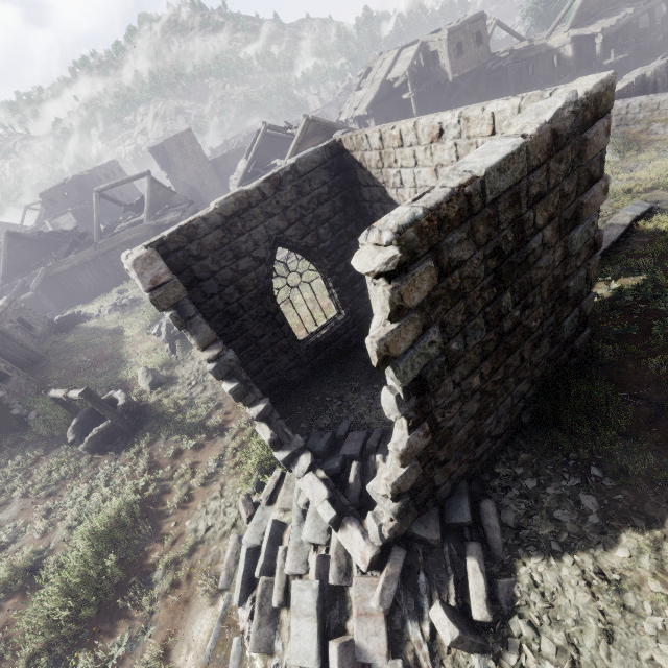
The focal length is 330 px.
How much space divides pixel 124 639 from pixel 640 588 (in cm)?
784

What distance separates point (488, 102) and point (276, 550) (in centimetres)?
815

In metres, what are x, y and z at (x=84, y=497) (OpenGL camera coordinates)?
(-6.53, -4.26, -8.72)

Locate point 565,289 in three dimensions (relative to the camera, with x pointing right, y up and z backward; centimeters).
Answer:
(373, 71, -538)

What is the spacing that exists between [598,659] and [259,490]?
19.2ft

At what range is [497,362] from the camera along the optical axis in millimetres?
4895

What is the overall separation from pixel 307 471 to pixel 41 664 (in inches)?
218

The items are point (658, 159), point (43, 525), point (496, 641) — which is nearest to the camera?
point (496, 641)

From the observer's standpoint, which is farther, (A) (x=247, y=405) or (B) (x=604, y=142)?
(A) (x=247, y=405)

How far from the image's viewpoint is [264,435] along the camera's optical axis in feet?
20.5

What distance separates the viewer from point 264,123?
2639 cm

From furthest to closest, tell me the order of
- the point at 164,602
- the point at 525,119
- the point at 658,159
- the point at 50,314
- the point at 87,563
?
1. the point at 50,314
2. the point at 658,159
3. the point at 87,563
4. the point at 164,602
5. the point at 525,119

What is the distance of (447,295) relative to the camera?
3699mm

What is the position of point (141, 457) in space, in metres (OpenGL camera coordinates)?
(-5.41, -3.48, -9.39)

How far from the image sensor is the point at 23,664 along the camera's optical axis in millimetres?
5727

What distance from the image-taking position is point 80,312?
1942cm

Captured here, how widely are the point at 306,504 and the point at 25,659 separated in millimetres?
5582

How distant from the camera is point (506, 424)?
5.86 meters

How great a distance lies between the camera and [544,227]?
14.4ft

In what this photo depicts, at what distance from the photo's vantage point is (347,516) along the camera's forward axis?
17.3ft

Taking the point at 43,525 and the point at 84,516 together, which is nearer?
the point at 84,516

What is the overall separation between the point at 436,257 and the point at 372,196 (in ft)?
19.1

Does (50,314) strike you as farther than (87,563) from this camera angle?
Yes
